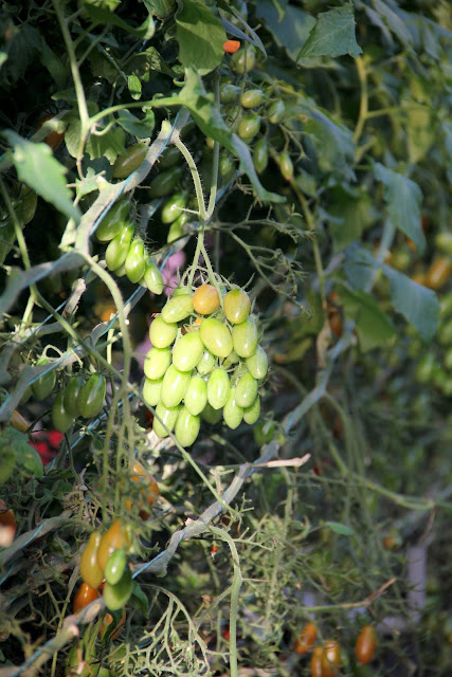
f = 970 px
Query: Tell me how far into the scene the green tomato at x=119, y=248 sits, measured from the camera. Use centimetres.
Result: 73 centimeters
Query: Range to the cluster of green tomatoes at x=204, y=362? Use centimetres.
Result: 71 centimeters
Query: How far off is the red ripe tomato at x=365, y=644 from whoever took this picture? Use centimetres.
Result: 94 centimeters
Query: How far does the camera sit from the surface at x=127, y=263? Use centimetres.
Result: 73 centimeters
